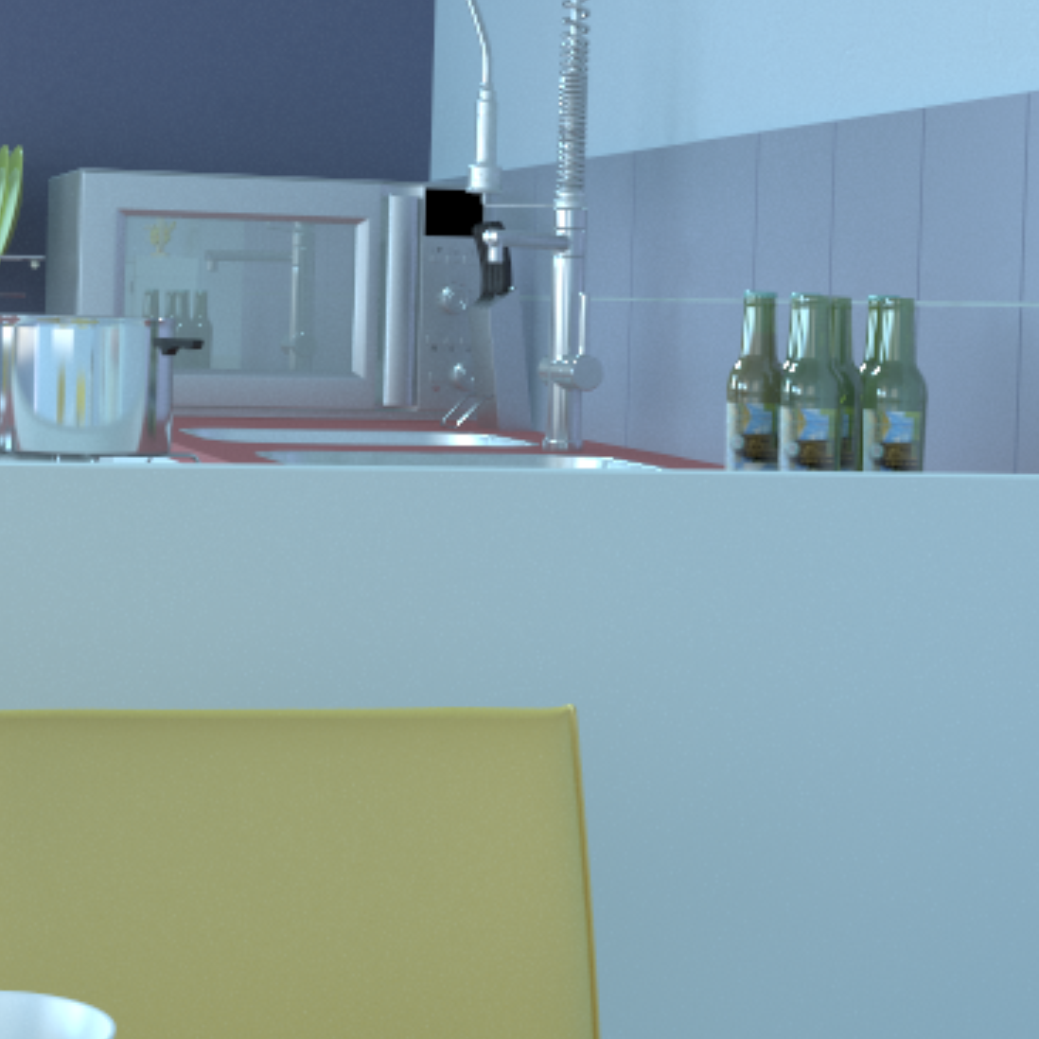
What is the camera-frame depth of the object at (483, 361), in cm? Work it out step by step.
Edge pixels: (478, 300), (489, 427)
Actual size across the view ≈ 17.9 cm
Apparent size = √((489 − 478)² + (427 − 300)²) = 127 px
Focal length ≈ 2520 px
Distance from the camera = focal length × actual size ÷ apparent size = 2520 × 17.9 ÷ 127 = 355.2 cm
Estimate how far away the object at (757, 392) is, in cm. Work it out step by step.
Edge pixels: (758, 292), (750, 469)
Actual size across the view ≈ 15.3 cm
Apparent size = √((758 − 750)² + (469 − 292)²) = 177 px
Distance from the camera = focal length × actual size ÷ apparent size = 2520 × 15.3 ÷ 177 = 217.8 cm
